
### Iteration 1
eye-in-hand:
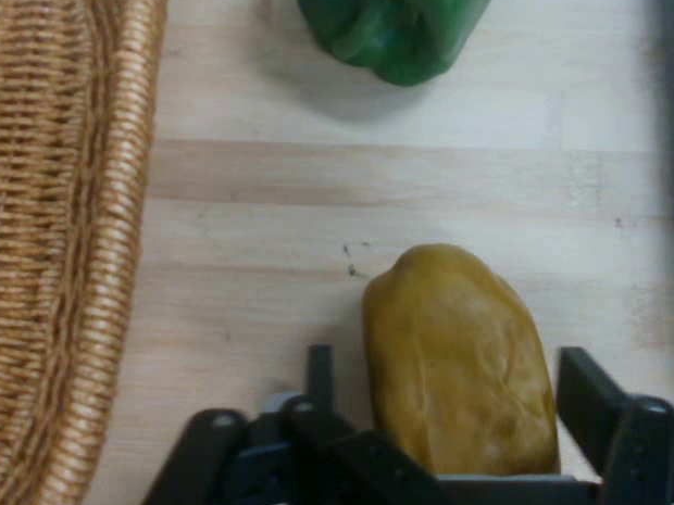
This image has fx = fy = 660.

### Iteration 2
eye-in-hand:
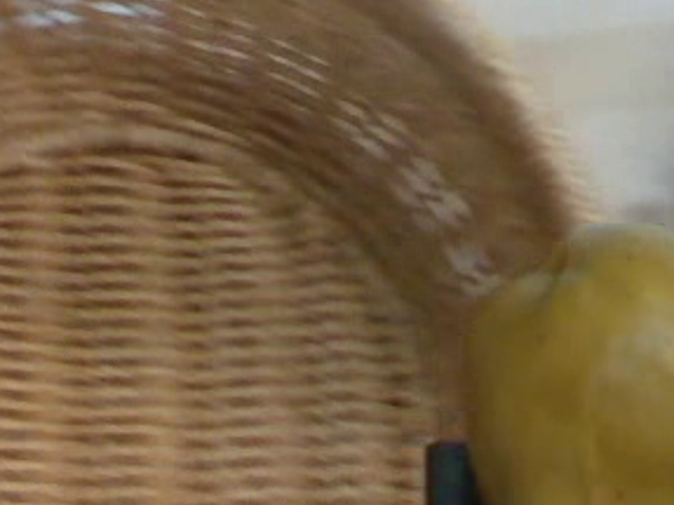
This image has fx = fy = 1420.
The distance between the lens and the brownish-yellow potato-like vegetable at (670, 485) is 15 cm.
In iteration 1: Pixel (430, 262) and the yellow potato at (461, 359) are 3 cm apart.
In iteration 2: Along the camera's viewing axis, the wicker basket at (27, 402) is 37 cm out.
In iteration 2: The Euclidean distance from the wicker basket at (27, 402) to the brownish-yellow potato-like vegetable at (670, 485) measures 25 cm.
